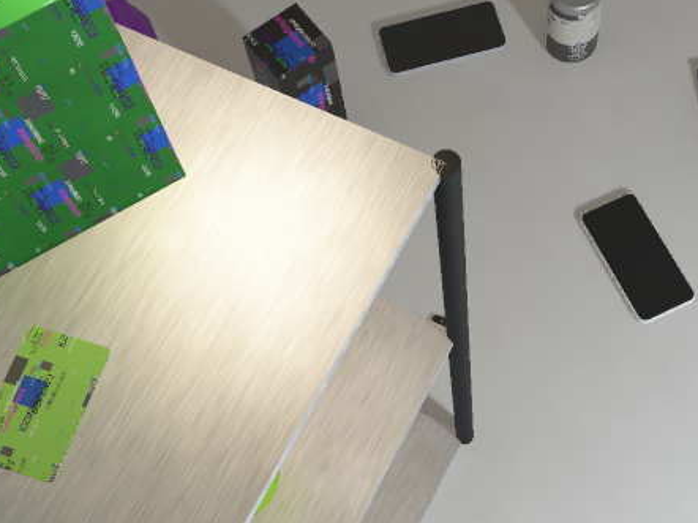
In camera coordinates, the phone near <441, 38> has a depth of 1.54 m.
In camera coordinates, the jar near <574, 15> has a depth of 1.43 m.
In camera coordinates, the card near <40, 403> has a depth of 0.76 m.
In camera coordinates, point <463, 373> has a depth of 1.13 m.
